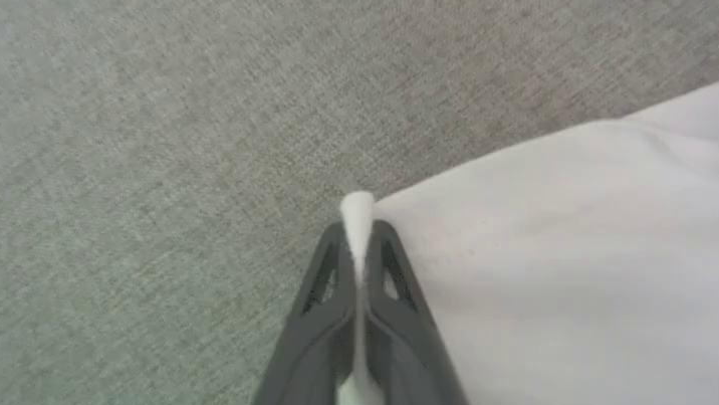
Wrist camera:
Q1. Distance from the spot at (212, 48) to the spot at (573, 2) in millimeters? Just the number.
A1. 87

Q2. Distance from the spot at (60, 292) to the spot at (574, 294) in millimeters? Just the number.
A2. 109

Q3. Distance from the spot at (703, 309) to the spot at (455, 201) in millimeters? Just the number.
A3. 50

